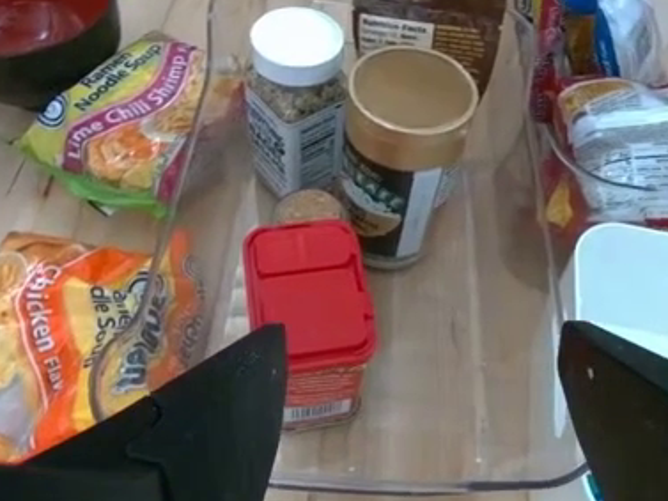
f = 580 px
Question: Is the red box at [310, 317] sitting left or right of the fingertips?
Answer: Left

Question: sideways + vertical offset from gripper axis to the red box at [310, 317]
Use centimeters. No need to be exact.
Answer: Left 4 centimetres, then down 5 centimetres

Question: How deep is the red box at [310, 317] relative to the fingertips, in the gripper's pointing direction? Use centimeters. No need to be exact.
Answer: About 10 centimetres

